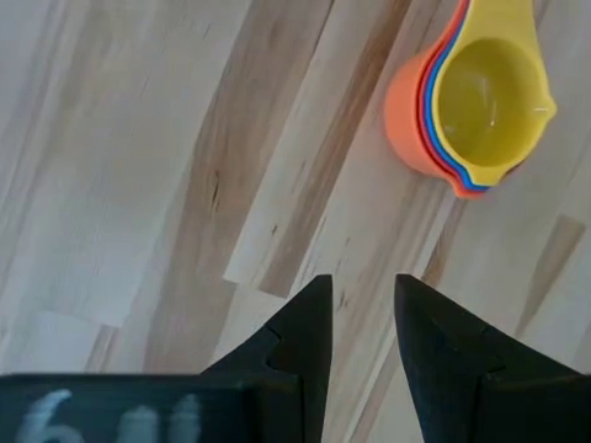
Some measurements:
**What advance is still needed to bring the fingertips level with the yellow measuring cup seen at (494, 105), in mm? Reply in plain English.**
In the pointing direction, the distance still to close between the jaws and the yellow measuring cup seen at (494, 105) is 157mm.

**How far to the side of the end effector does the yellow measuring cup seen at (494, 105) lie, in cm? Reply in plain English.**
The side offset from the fingertips to the yellow measuring cup seen at (494, 105) works out to 8.9cm to the right.

